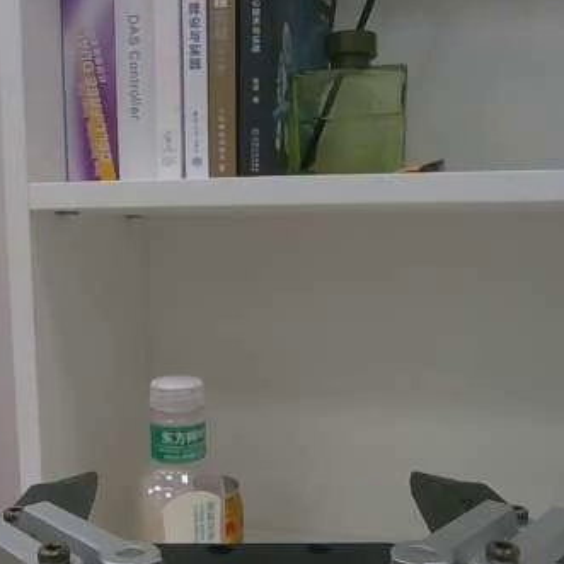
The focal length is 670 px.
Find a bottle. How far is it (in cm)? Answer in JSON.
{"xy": [348, 108], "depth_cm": 51.4}
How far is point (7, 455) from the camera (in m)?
0.79
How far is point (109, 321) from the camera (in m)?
0.61
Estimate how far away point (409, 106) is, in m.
0.62
